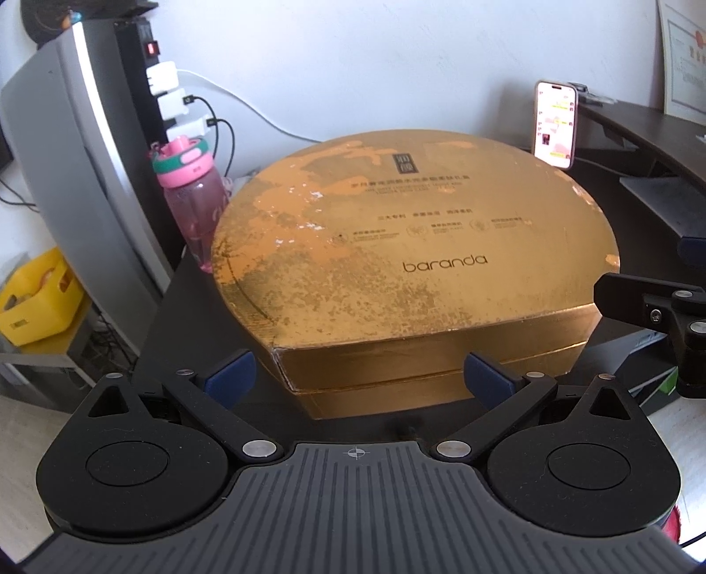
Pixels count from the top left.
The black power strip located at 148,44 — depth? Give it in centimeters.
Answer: Around 32.9 cm.
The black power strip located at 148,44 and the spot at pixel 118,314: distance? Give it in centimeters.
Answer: Around 50.4 cm.
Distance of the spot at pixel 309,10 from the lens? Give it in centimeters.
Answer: Around 41.0 cm.
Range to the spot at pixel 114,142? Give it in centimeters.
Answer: Around 34.6 cm.
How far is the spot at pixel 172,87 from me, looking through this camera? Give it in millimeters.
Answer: Around 393 mm.
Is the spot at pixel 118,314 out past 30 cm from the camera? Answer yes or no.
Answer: Yes.
